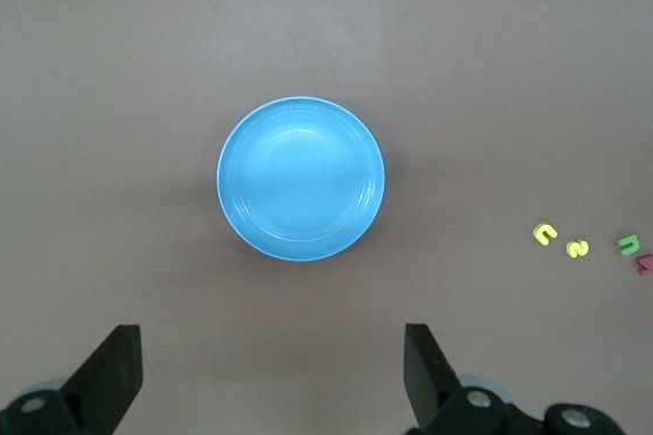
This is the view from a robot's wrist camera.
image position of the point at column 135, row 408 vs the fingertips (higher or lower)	lower
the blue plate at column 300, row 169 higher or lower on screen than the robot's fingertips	higher
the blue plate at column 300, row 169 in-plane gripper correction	0 inches to the right, 1 inch up
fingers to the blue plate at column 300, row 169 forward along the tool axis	15 inches
